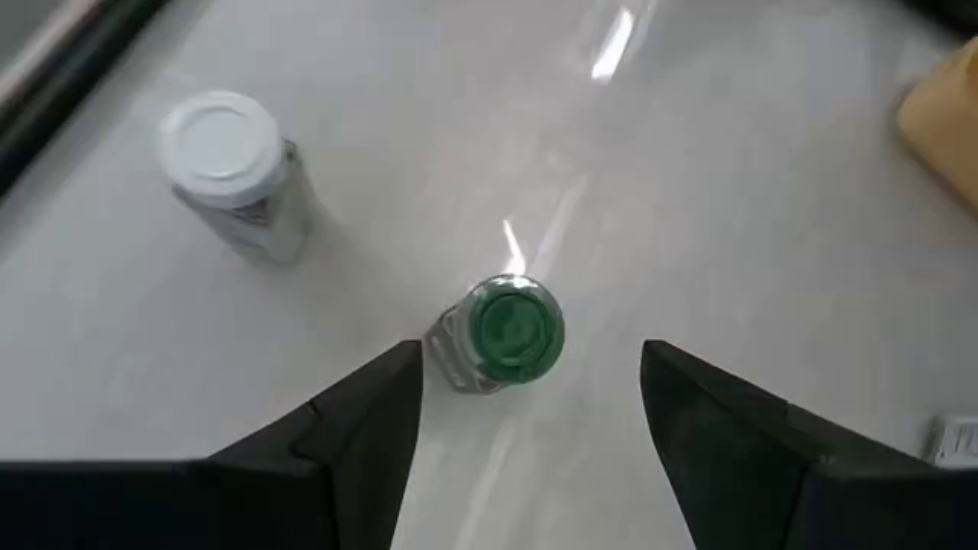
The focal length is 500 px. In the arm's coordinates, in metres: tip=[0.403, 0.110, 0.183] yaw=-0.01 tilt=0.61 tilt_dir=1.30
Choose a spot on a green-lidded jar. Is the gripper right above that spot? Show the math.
Green-lidded jar: at (494, 338)
Going straight down, the gripper lands at: (453, 386)
Gap right in the image ≈ 0.004 m
Gap up in the image ≈ 0.015 m
Image right, in the arm's axes = (cos(yaw), sin(yaw)) = (cos(-0.01), sin(-0.01)) = (1.000, -0.010)
Image up, in the arm's axes = (-sin(yaw), cos(yaw)) = (0.010, 1.000)
Move = gap right × image right + gap up × image up = 0.004 × (1.000, -0.010) + 0.015 × (0.010, 1.000) = (0.004, 0.015) m
Target = tip + move = (0.403, 0.110) + (0.004, 0.015) = (0.407, 0.125) m
Length of the move = √(0.004² + 0.015²) = 0.016 m
Lined up (within 0.02 m)? 0.016 < 0.02, so yes
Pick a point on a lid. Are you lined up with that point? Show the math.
Lid: at (219, 129)
Going straight down, the gripper lands at: (453, 386)
Gap right in the image ≈ -0.102 m
Gap up in the image ≈ 0.093 m
Image right, in the arm's axes = (cos(yaw), sin(yaw)) = (cos(-0.01), sin(-0.01)) = (1.000, -0.010)
Image up, in the arm's axes = (-sin(yaw), cos(yaw)) = (0.010, 1.000)
Move = gap right × image right + gap up × image up = -0.102 × (1.000, -0.010) + 0.093 × (0.010, 1.000) = (-0.101, 0.094) m
Target = tip + move = (0.403, 0.110) + (-0.101, 0.094) = (0.302, 0.204) m
Length of the move = √((-0.101)² + 0.094²) = 0.138 m
Lined up (within 0.02 m)? 0.138 ≥ 0.02, so no
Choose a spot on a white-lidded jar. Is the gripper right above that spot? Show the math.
White-lidded jar: at (229, 159)
Going straight down, the gripper lands at: (453, 386)
Gap right in the image ≈ -0.098 m
Gap up in the image ≈ 0.081 m
Image right, in the arm's axes = (cos(yaw), sin(yaw)) = (cos(-0.01), sin(-0.01)) = (1.000, -0.010)
Image up, in the arm's axes = (-sin(yaw), cos(yaw)) = (0.010, 1.000)
Move = gap right × image right + gap up × image up = -0.098 × (1.000, -0.010) + 0.081 × (0.010, 1.000) = (-0.097, 0.082) m
Target = tip + move = (0.403, 0.110) + (-0.097, 0.082) = (0.306, 0.192) m
Length of the move = √((-0.097)² + 0.082²) = 0.127 m
Lined up (within 0.02 m)? 0.127 ≥ 0.02, so no
